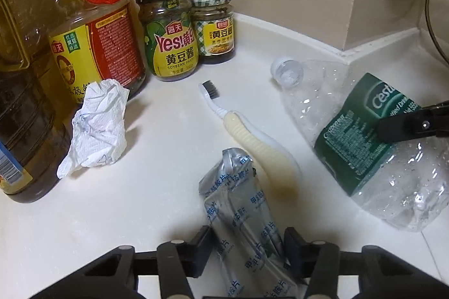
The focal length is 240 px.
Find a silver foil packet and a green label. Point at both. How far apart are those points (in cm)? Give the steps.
Silver foil packet: pixel (251, 254), depth ≈ 13.6 cm
Green label: pixel (347, 146), depth ≈ 17.5 cm
Difference across the image ≈ 10.2 cm
Depth difference = 17.5 − 13.6 = 3.9 cm
Total distance = √(difference across the image² + depth difference²) = √(10.2² + 3.9²) = 10.9 cm
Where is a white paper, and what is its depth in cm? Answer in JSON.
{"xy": [98, 142], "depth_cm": 18.3}
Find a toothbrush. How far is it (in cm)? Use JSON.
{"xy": [281, 168], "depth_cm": 19.1}
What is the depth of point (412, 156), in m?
0.148
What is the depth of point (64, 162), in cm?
17.9
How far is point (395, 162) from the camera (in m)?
0.156
